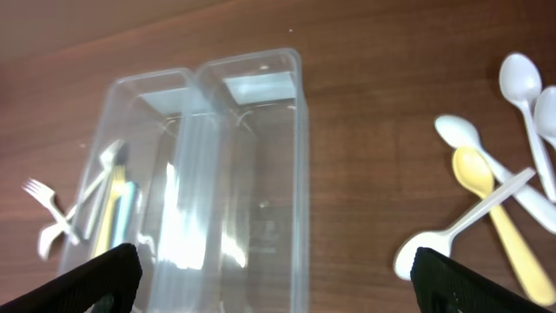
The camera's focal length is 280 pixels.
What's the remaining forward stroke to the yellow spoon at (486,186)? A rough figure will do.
18 centimetres
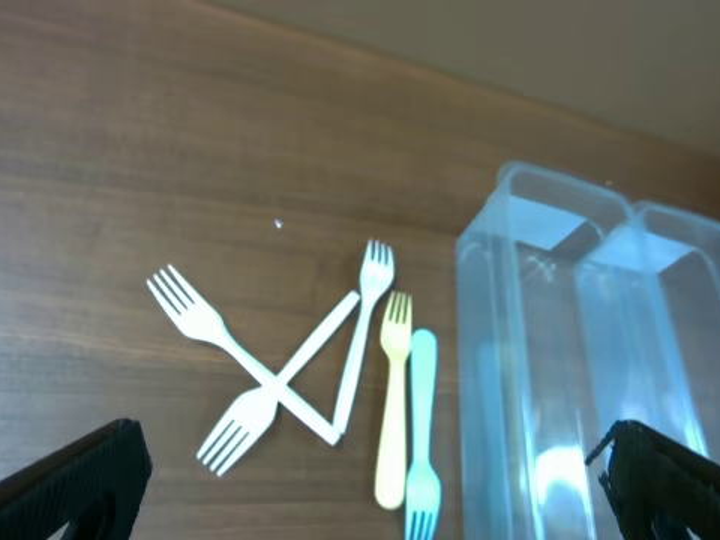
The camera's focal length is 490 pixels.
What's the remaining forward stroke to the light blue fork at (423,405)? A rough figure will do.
22 centimetres
